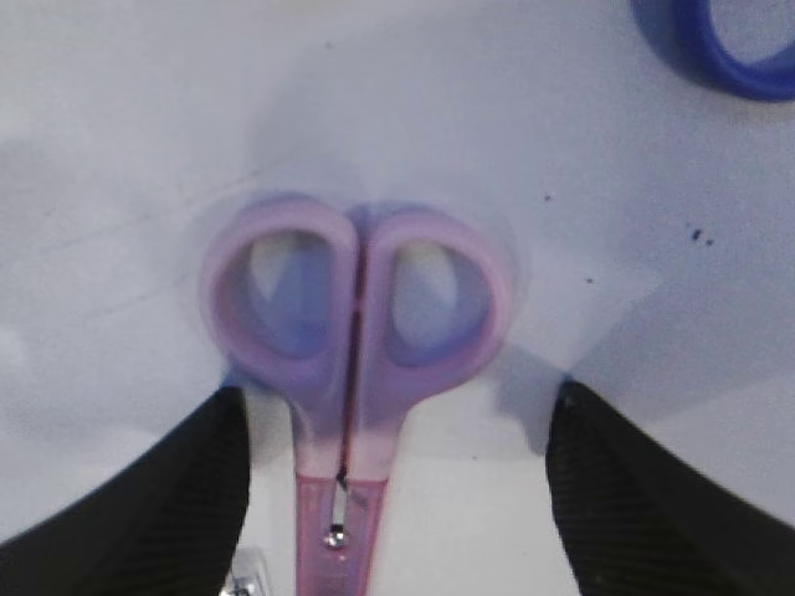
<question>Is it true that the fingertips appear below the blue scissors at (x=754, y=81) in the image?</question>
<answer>Yes.</answer>
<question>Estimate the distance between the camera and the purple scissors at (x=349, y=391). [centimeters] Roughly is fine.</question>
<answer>It's 11 cm away.</answer>
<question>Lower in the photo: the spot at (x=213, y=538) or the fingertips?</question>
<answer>The spot at (x=213, y=538) is lower in the photo.</answer>
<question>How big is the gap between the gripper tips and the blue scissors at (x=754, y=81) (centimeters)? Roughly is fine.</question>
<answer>About 8 cm.</answer>
